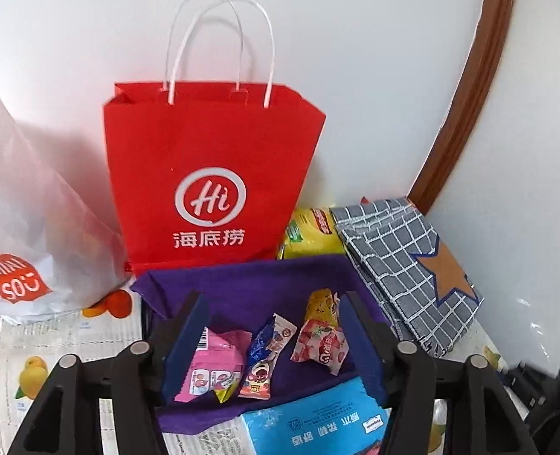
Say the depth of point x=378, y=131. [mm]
About 474 mm.
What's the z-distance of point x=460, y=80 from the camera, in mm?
About 444 mm.
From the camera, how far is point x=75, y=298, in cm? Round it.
About 26 cm.
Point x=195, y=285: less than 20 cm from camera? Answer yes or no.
No.
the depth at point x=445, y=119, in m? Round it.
About 0.52 m.
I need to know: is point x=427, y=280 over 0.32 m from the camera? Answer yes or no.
Yes.
